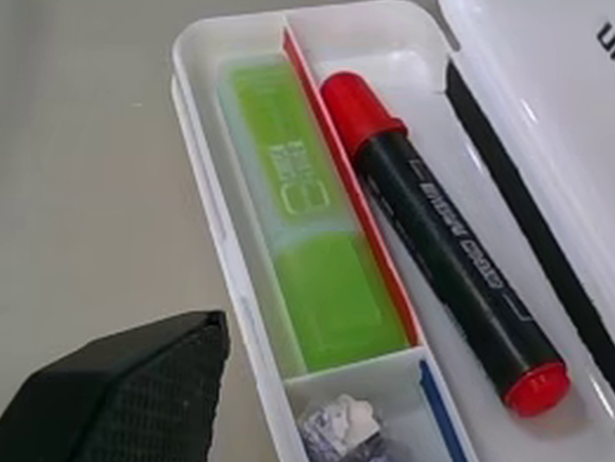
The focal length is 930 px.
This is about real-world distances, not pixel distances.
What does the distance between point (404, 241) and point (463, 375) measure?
0.148ft

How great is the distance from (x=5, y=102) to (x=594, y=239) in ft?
0.613

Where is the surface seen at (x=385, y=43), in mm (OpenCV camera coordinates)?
(27, -64, 321)

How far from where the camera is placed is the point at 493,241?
270 mm

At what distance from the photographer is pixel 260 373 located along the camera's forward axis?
0.235 m

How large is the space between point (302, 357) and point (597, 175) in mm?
97

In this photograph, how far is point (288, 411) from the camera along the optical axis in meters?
0.222

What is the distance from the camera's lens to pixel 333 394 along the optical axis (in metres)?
0.227

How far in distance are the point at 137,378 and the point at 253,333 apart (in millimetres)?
163

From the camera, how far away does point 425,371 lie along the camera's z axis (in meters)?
0.230

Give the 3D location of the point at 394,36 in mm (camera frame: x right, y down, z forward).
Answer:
(30, -67, 321)

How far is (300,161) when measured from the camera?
271 millimetres

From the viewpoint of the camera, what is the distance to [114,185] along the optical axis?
11.36 inches

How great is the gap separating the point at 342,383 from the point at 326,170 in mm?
70

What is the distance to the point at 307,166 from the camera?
10.60 inches

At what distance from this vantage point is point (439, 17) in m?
0.339

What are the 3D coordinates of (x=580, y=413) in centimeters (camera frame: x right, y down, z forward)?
(7.0, 4.7, 23.0)
